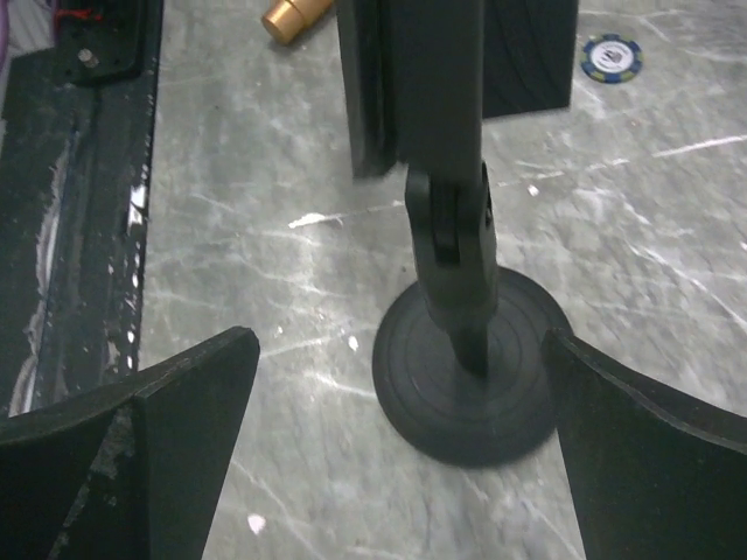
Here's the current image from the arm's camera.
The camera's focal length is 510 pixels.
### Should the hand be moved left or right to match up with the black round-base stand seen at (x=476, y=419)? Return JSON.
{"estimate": "right"}

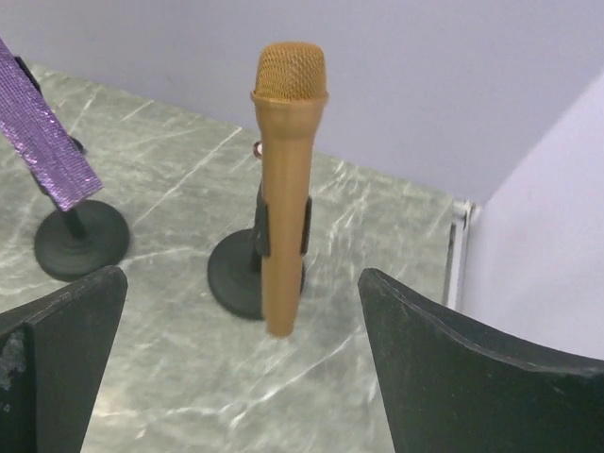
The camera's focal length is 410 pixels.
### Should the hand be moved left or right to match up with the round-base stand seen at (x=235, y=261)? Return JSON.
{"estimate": "left"}

